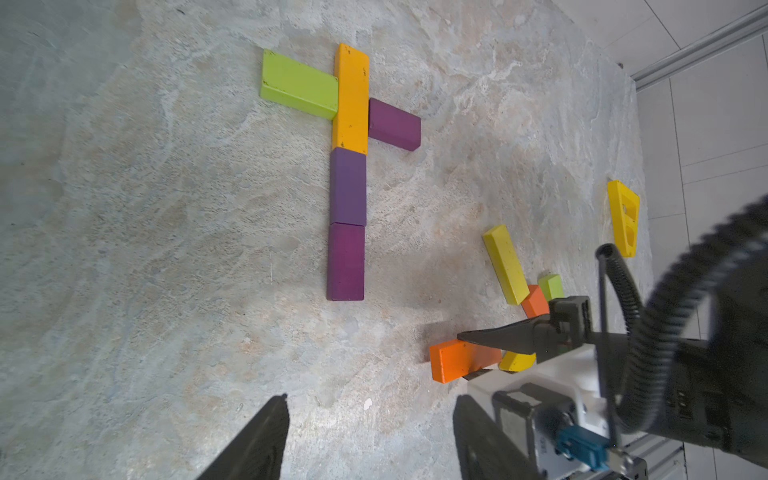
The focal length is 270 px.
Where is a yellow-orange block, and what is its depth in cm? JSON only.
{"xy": [351, 97], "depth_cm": 23.2}
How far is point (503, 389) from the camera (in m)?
0.157
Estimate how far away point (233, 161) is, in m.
0.194
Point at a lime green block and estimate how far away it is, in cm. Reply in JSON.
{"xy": [299, 85], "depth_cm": 21.0}
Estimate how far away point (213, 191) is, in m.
0.186
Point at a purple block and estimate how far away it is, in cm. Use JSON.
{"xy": [393, 123], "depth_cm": 25.2}
